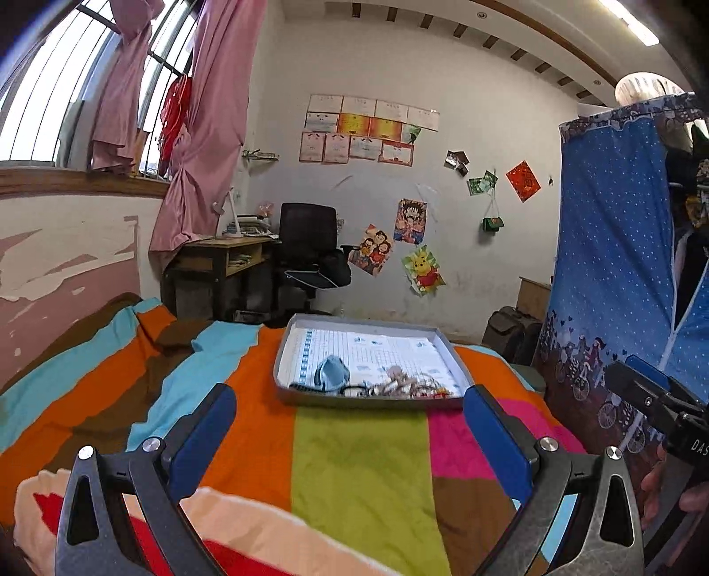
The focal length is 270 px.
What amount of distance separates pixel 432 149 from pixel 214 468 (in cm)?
250.7

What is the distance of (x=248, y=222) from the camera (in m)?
1.859

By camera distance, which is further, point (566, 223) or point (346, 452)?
point (566, 223)

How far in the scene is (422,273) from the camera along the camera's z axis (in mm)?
2336

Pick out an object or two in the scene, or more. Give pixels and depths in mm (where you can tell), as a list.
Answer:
- blue curtain [621,266]
- wooden desk [217,262]: 1132 mm
- light blue watch [331,375]: 444 mm
- black office chair [308,253]: 1987 mm
- grey tray [372,401]: 401 mm
- bedspread [359,465]: 357 mm

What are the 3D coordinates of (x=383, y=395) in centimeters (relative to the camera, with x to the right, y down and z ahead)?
(5.5, 14.5, 41.6)

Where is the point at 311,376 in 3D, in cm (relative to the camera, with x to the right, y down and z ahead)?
(-6.7, 12.6, 46.5)

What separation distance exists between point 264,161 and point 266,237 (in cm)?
95.0

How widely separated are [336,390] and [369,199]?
2.073 metres

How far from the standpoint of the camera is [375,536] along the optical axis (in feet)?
0.852

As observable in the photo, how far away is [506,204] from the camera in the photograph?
2.071 meters

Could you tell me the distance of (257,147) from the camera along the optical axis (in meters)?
2.118

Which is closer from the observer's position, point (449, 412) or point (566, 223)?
point (449, 412)

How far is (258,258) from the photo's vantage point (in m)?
1.674

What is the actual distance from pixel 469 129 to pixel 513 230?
3.357 ft

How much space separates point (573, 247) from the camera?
903mm

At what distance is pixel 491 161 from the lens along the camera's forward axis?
1.972 m

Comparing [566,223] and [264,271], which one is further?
[264,271]
